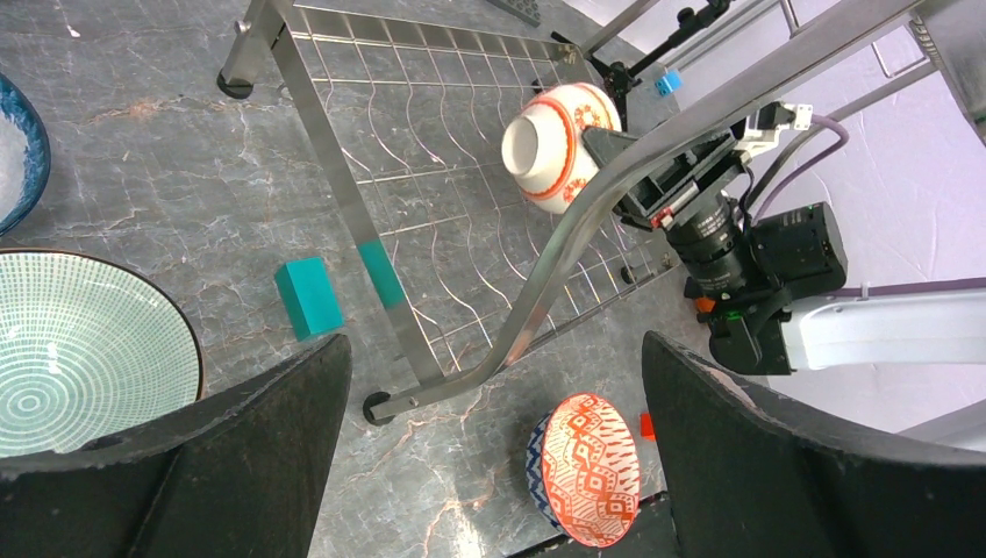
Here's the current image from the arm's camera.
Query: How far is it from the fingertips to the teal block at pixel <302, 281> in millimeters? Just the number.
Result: 222
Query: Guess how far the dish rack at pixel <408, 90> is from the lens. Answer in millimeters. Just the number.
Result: 486
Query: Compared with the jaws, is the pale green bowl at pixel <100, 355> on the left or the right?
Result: left
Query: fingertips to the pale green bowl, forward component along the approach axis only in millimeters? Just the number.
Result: 45
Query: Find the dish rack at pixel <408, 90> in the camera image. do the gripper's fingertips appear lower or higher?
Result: lower
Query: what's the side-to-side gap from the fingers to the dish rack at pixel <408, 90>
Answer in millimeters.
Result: left 84
